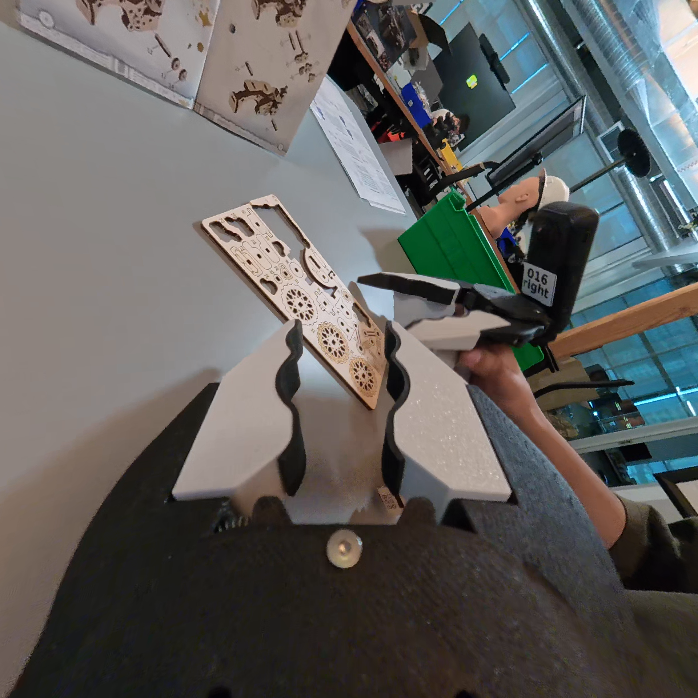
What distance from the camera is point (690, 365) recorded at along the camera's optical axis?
4570 mm

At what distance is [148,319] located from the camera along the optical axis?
0.12 metres

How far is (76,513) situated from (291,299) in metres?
0.15

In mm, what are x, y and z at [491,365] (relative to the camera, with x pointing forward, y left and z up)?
(266, -130, -15)

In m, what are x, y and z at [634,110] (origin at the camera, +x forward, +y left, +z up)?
(3.678, -3.587, 2.998)

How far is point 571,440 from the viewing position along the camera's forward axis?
146.78 inches

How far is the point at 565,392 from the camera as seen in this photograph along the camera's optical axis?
142.61 inches

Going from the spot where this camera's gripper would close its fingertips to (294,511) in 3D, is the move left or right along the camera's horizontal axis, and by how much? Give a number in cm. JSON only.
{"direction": "left", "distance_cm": 2.6}

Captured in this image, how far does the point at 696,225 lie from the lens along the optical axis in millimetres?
3790

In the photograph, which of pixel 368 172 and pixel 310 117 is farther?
pixel 368 172

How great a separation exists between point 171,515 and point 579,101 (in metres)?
1.40

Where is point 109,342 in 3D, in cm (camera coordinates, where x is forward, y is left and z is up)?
(11.0, 9.0, 0.2)

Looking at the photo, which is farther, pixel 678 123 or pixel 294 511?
pixel 678 123

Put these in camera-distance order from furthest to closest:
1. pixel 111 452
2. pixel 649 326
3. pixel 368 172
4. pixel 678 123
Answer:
pixel 678 123 > pixel 649 326 > pixel 368 172 > pixel 111 452

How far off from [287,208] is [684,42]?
515.6 cm

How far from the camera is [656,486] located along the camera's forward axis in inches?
93.63

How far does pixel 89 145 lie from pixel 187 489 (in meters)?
0.17

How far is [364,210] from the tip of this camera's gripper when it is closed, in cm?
30.7

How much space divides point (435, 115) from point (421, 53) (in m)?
1.14

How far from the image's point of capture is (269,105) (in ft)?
0.76

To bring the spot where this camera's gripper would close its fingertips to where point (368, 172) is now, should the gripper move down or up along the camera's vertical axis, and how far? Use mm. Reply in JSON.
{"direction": "up", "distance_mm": 286}

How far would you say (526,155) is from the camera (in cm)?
106.0

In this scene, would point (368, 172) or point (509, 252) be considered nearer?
point (368, 172)

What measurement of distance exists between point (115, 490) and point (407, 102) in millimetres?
3264

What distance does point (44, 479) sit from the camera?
84 millimetres

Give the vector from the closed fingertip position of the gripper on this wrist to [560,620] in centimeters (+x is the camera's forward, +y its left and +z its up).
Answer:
(-11.0, -3.1, -5.4)

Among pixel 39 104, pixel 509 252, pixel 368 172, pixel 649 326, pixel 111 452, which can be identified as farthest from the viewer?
pixel 649 326
